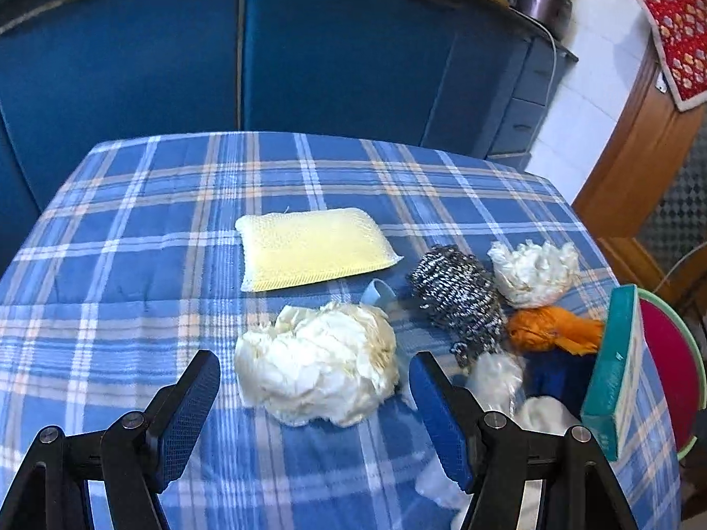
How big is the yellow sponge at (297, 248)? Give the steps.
True size ≈ 8.4 cm
Edges: (244, 254), (387, 240)
Size in pixels = √((387 − 244)² + (254 − 240)²) = 144 px
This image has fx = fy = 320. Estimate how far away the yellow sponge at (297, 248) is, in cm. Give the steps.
Depth = focal length × true size ÷ size in pixels = 320 × 8.4 ÷ 144 = 18.7 cm
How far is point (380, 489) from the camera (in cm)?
11.8
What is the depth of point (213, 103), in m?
0.432
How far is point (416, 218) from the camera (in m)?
0.237
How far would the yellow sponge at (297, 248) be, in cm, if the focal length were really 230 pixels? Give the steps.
Depth = focal length × true size ÷ size in pixels = 230 × 8.4 ÷ 144 = 13.4 cm
